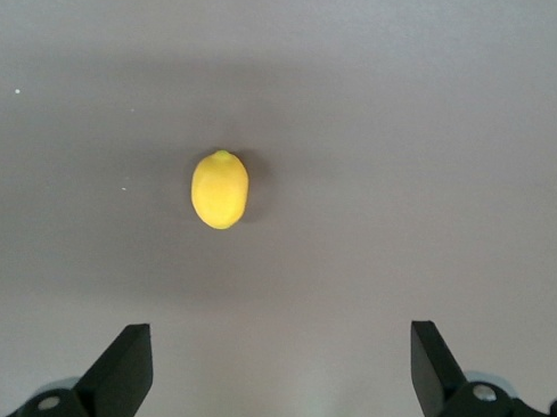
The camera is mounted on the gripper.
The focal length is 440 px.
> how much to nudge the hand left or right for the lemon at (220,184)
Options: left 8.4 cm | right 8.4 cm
left 8.4 cm
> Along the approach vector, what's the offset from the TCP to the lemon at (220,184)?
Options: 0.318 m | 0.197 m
0.318 m
